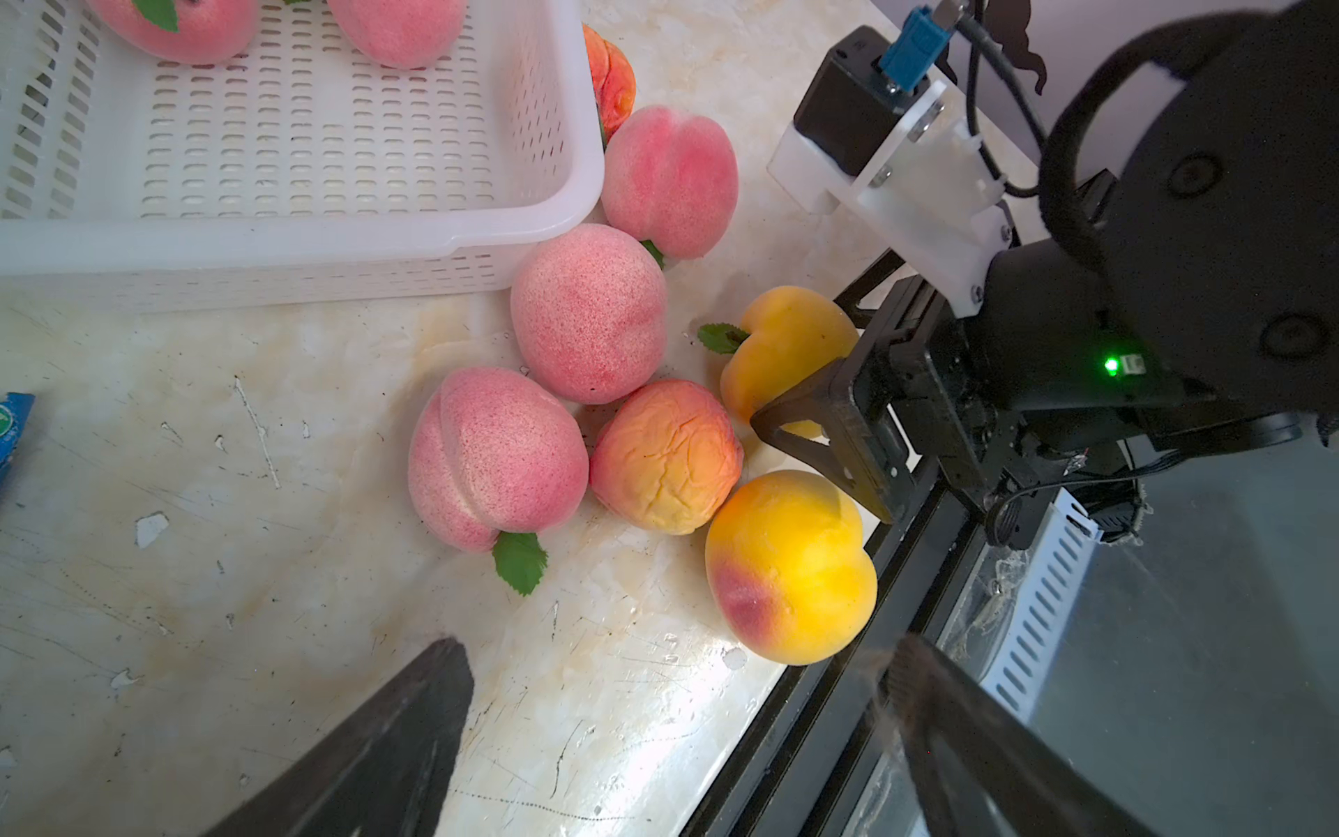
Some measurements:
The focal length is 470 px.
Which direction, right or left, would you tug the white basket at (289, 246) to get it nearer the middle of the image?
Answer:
Right
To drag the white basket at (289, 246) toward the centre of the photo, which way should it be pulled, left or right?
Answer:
Right
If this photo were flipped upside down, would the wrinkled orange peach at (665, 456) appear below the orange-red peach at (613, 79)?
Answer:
No
